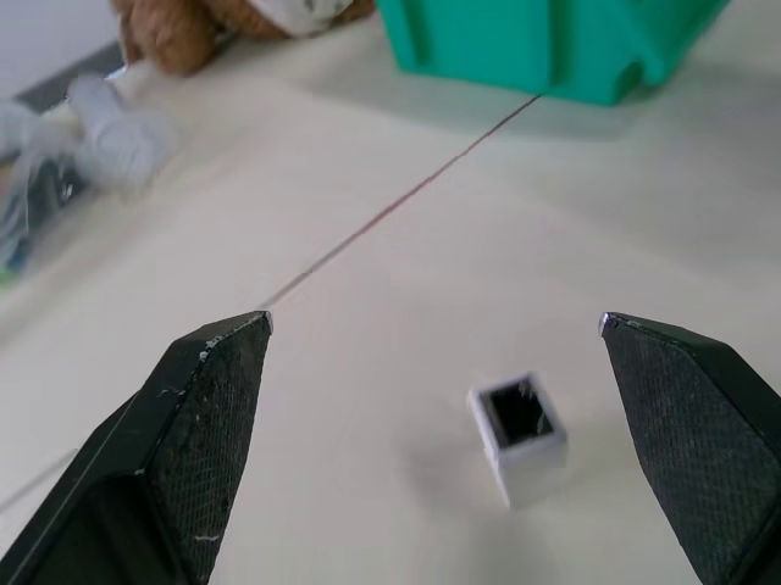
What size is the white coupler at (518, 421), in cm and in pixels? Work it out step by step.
True size ≈ 2.9 cm
Edge pixels: (506, 382), (541, 490)
Size in the image = √((541 - 506)² + (490 - 382)²) = 114 px
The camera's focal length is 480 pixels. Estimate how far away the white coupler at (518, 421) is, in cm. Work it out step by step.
Depth = focal length × true size / size in the image = 480 × 2.9 / 114 = 12.2 cm
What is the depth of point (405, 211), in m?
0.225
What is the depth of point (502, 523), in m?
0.125
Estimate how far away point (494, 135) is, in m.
0.244
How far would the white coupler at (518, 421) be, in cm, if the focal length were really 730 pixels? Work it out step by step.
Depth = focal length × true size / size in the image = 730 × 2.9 / 114 = 18.6 cm
